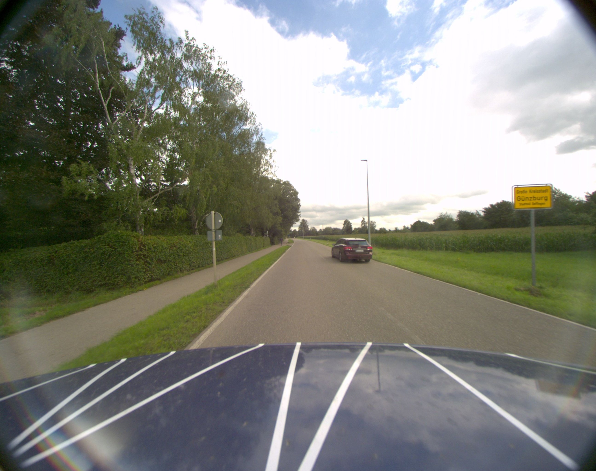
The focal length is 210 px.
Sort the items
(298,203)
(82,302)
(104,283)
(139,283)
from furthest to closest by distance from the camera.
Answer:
(298,203) → (139,283) → (104,283) → (82,302)

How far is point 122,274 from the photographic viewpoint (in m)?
9.03

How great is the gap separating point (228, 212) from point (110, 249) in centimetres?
1017

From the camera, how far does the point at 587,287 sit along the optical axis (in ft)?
21.0

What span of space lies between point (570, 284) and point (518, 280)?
1.19 m

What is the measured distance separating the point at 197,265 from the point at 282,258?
20.1ft

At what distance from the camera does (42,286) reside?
9249 millimetres

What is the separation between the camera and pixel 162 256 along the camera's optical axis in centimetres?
1103

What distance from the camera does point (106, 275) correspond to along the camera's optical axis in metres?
9.05

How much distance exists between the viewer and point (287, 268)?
36.5 feet

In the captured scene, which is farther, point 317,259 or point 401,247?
point 401,247

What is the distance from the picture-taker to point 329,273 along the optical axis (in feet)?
30.6

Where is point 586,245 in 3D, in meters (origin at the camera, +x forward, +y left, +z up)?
(20.48, -28.16, -0.69)

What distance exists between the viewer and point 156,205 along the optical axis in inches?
594

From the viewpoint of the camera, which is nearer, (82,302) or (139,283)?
(82,302)

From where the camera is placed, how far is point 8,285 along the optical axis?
967 centimetres

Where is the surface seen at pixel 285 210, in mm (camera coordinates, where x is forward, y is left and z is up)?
(67532, 4570, 8884)

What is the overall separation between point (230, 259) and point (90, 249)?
480 inches

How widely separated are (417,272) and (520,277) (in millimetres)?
3421

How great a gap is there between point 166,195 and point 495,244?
102 ft

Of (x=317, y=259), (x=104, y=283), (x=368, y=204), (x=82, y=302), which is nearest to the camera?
(x=82, y=302)

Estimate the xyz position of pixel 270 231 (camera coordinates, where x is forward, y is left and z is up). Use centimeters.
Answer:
(5756, 798, 170)

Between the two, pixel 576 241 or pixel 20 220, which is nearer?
pixel 20 220
